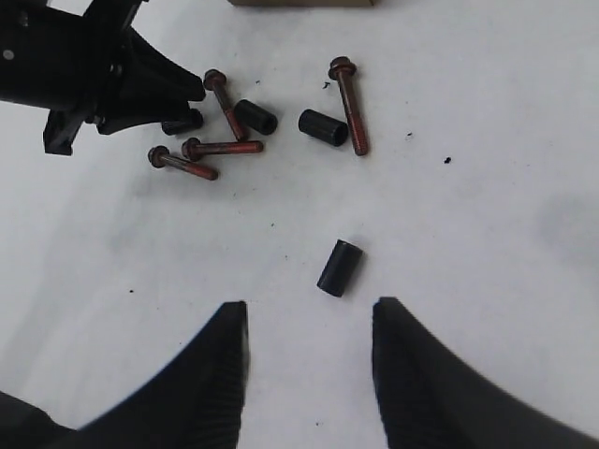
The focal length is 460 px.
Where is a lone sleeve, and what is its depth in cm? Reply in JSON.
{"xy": [339, 267], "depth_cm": 29.1}
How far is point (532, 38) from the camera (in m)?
0.284
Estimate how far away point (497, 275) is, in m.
0.261
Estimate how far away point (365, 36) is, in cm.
34.5
